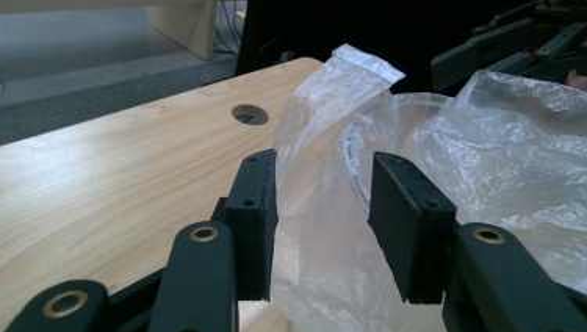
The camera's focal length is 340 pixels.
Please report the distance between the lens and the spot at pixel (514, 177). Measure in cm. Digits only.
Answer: 15.0
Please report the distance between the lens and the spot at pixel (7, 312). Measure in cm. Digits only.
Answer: 21.4
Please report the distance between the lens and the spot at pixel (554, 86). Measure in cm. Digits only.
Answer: 16.7
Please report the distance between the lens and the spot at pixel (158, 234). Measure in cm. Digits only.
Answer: 28.1
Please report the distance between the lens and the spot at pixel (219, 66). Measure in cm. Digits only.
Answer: 195.6
